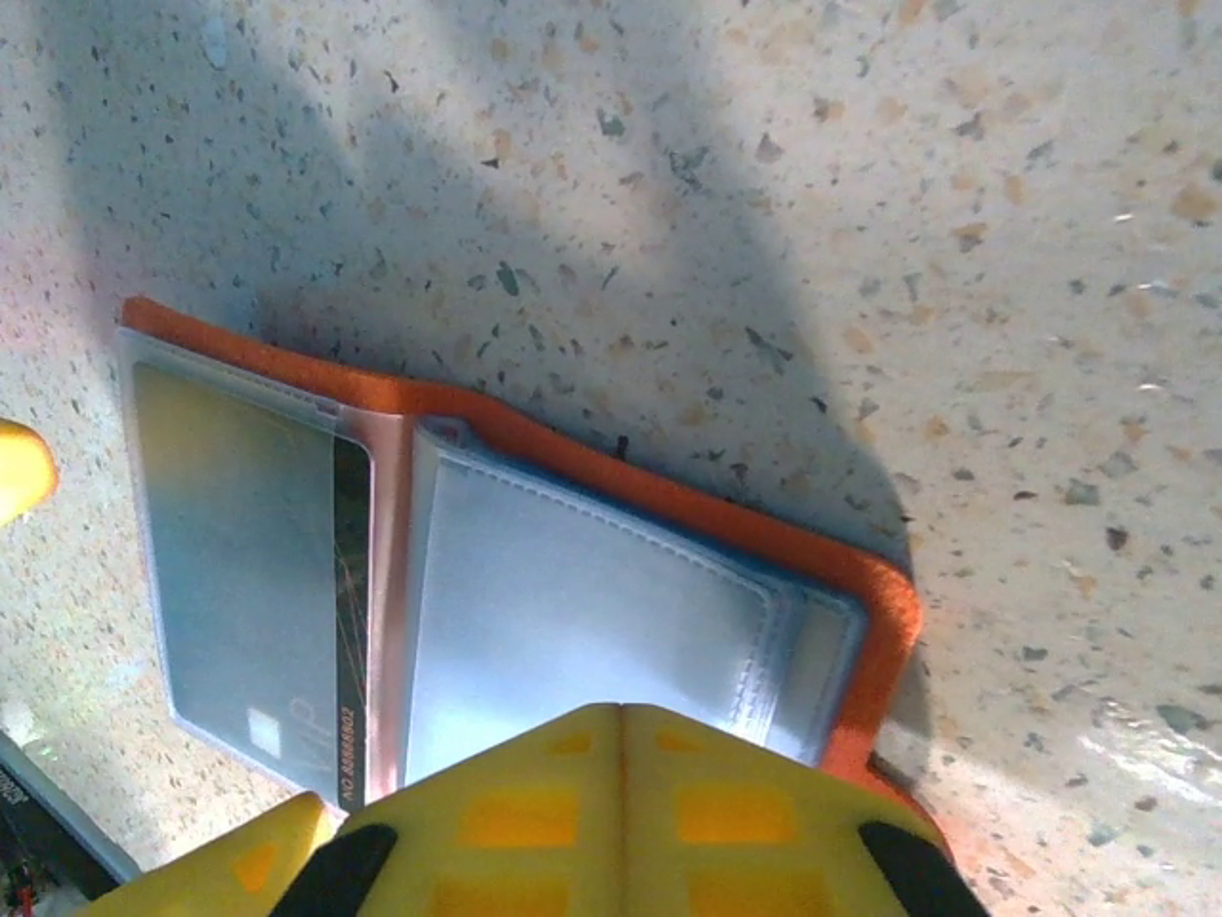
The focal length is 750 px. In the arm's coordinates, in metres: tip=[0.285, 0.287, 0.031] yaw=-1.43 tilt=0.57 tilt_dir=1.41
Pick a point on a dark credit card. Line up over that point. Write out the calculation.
Dark credit card: pixel (249, 554)
Going straight down, the gripper lands at: (663, 702)
Offset right in the picture ≈ -0.082 m
Offset up in the picture ≈ 0.007 m
Picture right, in the arm's axes = (cos(yaw), sin(yaw)) = (cos(-1.43), sin(-1.43)) = (0.140, -0.990)
Picture up, in the arm's axes = (-sin(yaw), cos(yaw)) = (0.990, 0.140)
Move = offset right × picture right + offset up × picture up = -0.082 × (0.140, -0.990) + 0.007 × (0.990, 0.140) = (-0.005, 0.082) m
New position = tip + move = (0.285, 0.287) + (-0.005, 0.082) = (0.280, 0.369) m
Distance to move = √((-0.005)² + 0.082²) = 0.082 m
Already lined up (within 0.02 m)? 0.082 ≥ 0.02, so no
